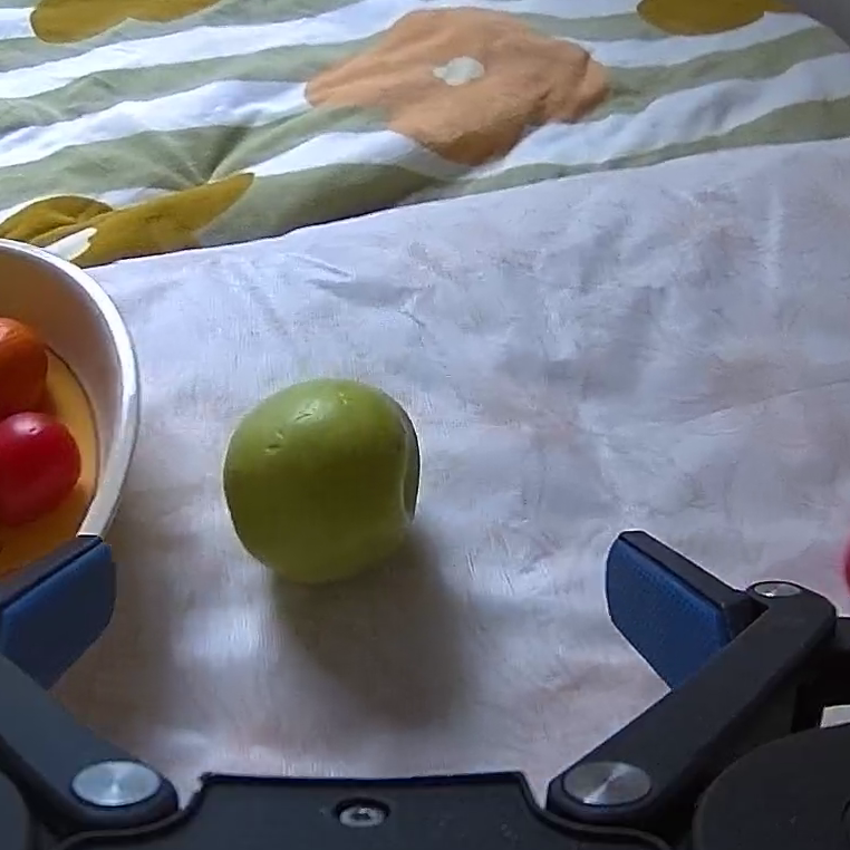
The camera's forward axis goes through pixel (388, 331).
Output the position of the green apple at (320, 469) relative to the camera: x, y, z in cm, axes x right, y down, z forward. -1.0, 2.7, 19.7
